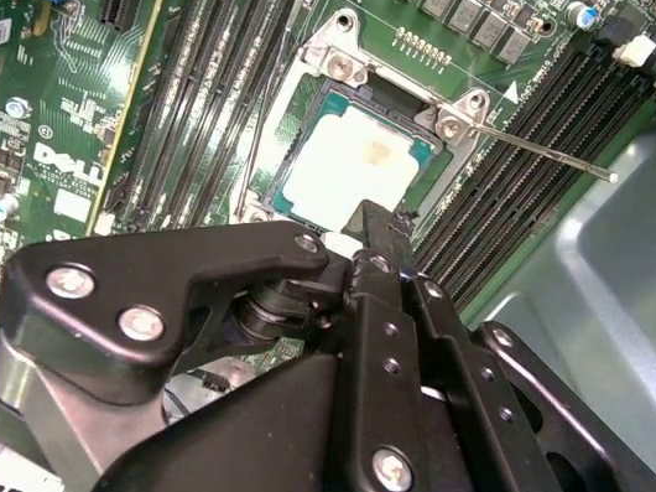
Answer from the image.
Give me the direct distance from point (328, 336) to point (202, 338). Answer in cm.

2.6 centimeters.

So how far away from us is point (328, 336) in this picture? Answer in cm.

10.4 centimeters.

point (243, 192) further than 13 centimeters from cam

Yep.

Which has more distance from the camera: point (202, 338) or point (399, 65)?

Point (399, 65).

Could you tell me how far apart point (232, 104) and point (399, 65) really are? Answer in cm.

6.2 centimeters.

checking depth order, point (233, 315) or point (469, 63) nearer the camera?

Point (233, 315).

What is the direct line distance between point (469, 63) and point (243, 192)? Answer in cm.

9.9 centimeters.

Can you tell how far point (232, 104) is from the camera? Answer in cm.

18.2 centimeters.

